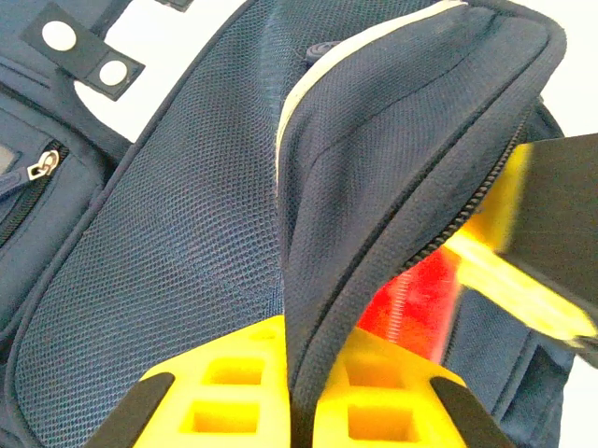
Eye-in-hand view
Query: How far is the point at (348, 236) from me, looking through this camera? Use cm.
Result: It's about 7.1 centimeters away.
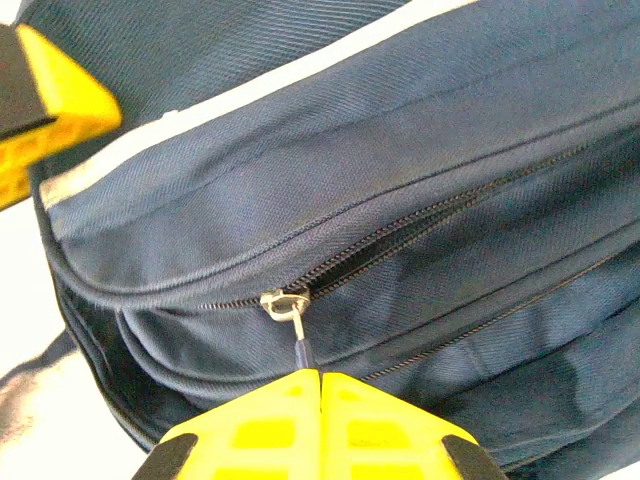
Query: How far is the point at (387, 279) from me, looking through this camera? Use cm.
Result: It's about 14.4 centimeters away.
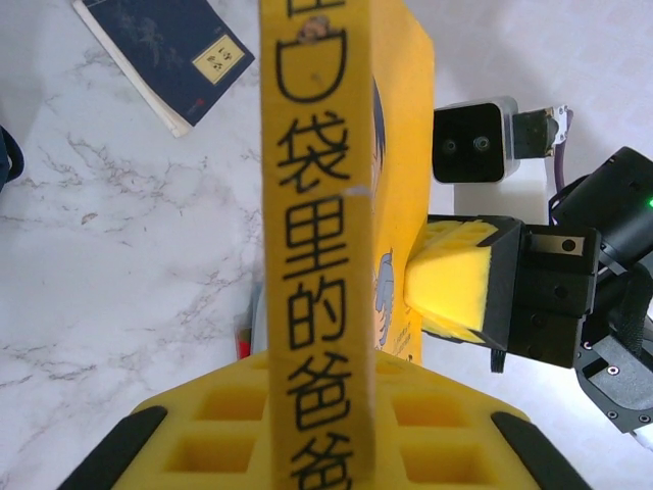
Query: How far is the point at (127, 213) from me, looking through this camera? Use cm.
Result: It's about 32.1 centimeters away.
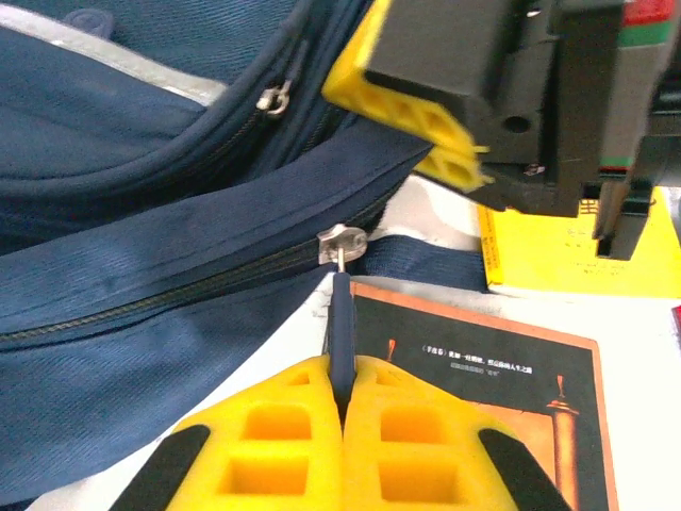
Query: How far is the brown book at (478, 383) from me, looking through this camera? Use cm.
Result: It's about 20.0 centimeters away.
